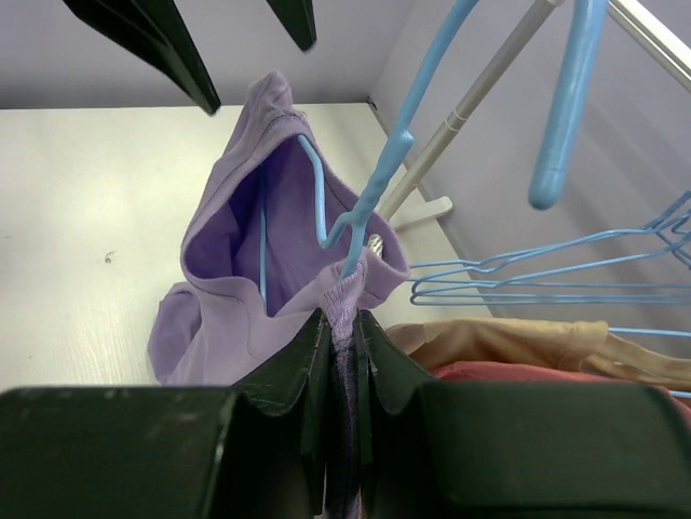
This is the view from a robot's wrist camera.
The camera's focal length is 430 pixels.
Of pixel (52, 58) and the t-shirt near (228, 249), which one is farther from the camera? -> Pixel (52, 58)
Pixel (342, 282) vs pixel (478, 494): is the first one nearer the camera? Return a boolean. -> False
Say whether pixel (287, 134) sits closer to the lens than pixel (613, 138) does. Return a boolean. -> True
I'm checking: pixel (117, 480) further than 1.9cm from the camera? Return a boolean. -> True
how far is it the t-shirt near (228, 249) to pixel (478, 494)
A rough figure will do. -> 24cm
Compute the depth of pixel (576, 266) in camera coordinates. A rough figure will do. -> 63cm
